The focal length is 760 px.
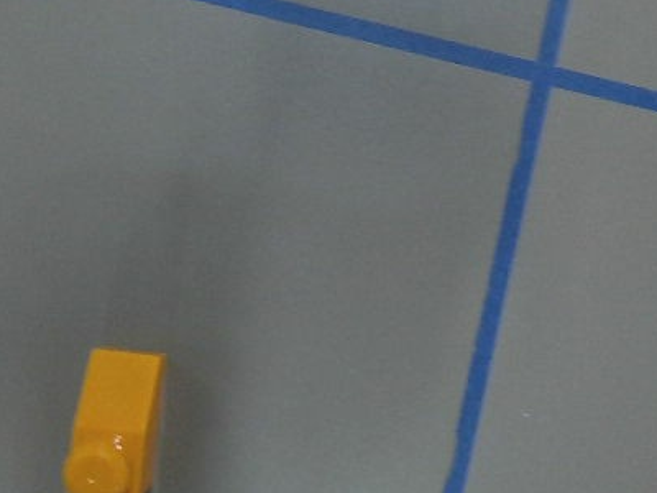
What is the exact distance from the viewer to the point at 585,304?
0.371 metres

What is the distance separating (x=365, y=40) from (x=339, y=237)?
3.80 inches

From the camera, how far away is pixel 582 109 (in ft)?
1.240

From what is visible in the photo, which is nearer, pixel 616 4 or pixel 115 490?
pixel 115 490

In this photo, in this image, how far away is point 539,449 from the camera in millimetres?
365

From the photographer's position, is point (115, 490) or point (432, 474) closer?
point (115, 490)

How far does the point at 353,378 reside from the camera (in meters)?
0.362

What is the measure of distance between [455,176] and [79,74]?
0.187 metres

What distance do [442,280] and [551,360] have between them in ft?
0.215

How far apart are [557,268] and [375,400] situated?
10.9cm

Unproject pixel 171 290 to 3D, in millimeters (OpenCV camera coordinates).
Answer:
(-75, 21, 360)

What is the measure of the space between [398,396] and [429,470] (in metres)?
0.038

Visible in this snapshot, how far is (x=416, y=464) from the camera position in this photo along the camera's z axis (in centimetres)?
36.1

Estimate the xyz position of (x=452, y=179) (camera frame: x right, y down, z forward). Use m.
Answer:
(0.060, -0.032, 0.372)

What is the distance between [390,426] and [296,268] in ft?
0.289

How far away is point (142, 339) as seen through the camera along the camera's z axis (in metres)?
0.357

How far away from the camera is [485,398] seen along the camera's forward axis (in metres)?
0.365

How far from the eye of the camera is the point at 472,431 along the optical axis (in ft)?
1.193

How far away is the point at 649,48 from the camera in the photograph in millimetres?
382

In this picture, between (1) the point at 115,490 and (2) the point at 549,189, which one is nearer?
(1) the point at 115,490

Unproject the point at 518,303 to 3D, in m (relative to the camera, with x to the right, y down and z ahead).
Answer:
(0.092, 0.028, 0.369)
